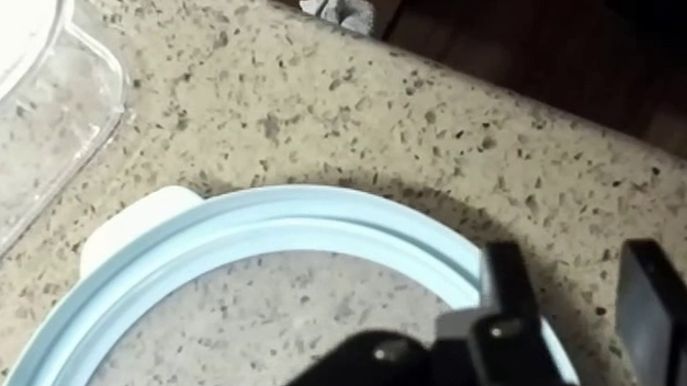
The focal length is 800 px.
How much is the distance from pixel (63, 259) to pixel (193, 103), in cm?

7.0 centimetres

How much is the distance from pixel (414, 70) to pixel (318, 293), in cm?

8.2 centimetres

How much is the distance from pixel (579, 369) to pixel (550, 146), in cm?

7.0 centimetres

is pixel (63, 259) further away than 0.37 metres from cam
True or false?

false

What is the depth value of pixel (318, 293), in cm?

25.5 centimetres

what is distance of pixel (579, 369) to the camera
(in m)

0.226 metres

